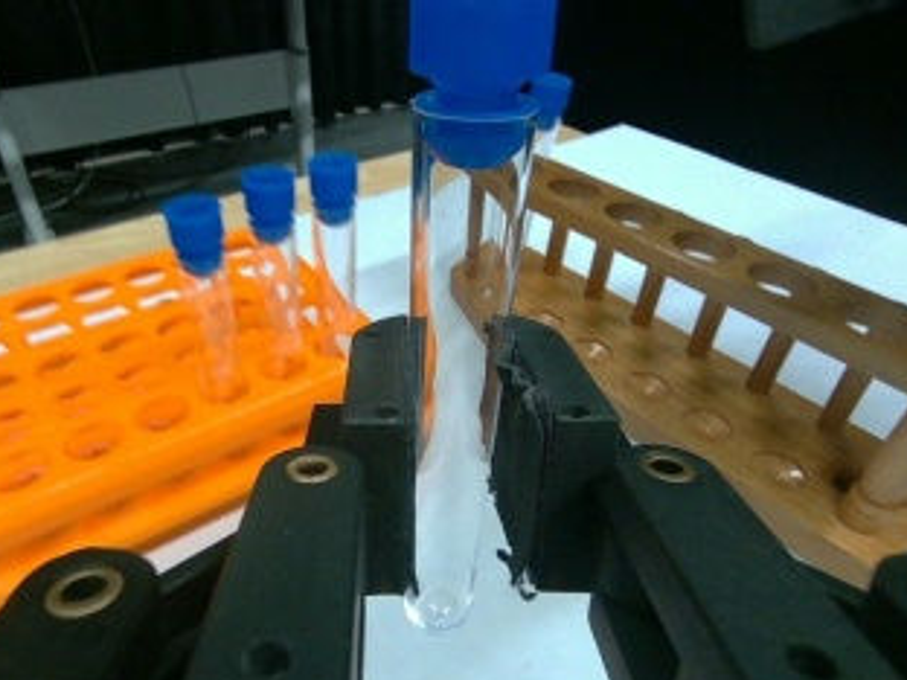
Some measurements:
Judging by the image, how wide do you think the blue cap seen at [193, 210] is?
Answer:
0.6 inches
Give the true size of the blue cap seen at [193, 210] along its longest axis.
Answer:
0.9 inches
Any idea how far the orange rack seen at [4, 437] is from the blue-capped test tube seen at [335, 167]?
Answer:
5.4 inches
